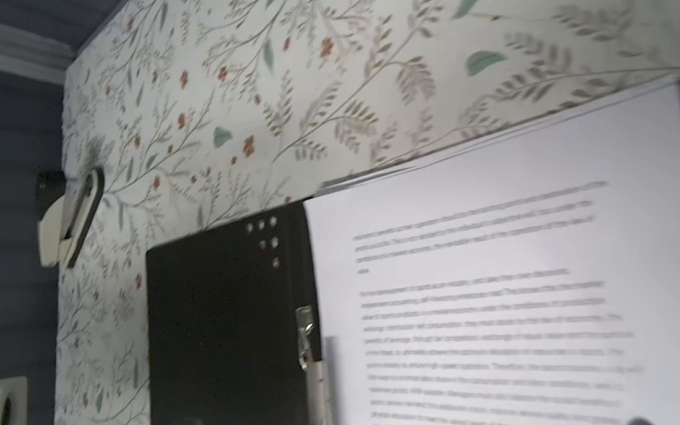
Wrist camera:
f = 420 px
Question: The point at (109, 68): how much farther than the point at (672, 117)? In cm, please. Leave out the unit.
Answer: 46.6

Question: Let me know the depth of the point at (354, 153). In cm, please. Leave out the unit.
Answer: 27.4

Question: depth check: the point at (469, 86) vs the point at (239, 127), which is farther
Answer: point at (239, 127)

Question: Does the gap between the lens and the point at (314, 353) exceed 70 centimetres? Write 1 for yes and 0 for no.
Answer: 0

